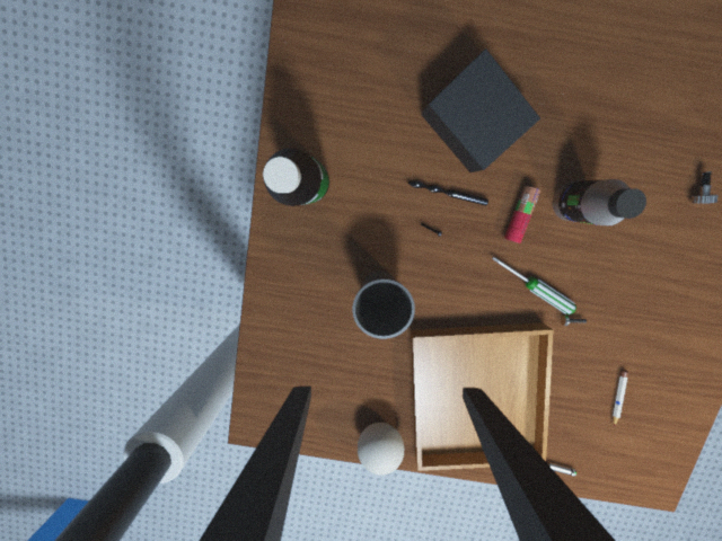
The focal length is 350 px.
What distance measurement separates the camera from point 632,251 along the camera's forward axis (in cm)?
47.3

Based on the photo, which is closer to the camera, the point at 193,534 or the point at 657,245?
the point at 657,245

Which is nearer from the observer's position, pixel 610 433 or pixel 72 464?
pixel 610 433

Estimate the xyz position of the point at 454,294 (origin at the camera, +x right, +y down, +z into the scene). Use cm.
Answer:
(12.9, 3.4, 48.8)

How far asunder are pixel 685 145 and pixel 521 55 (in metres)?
0.239

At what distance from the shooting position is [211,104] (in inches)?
43.61

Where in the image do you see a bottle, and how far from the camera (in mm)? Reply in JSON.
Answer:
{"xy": [289, 177], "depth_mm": 307}

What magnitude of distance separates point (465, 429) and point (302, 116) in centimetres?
49.7

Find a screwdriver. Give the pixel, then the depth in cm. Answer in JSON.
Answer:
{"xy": [545, 291], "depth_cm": 46.8}

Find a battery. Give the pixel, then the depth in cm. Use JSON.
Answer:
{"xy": [522, 214], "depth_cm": 44.4}

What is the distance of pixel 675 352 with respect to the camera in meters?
0.504

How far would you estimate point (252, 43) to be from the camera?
1.070 m

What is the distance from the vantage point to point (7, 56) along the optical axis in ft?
3.554

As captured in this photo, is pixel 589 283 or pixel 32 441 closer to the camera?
pixel 589 283

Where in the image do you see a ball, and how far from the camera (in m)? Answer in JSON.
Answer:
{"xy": [380, 449], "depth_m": 0.473}

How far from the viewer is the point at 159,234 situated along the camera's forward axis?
1.198 m

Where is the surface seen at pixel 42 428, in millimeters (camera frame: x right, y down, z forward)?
(-1232, 613, 1364)

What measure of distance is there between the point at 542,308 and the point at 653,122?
26.7cm

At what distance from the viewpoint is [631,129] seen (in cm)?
44.0

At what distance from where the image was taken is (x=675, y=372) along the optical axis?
0.511 metres

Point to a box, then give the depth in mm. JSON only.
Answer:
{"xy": [480, 114], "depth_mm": 386}

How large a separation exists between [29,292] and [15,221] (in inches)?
9.82

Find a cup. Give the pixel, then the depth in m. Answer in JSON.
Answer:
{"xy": [382, 307], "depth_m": 0.479}
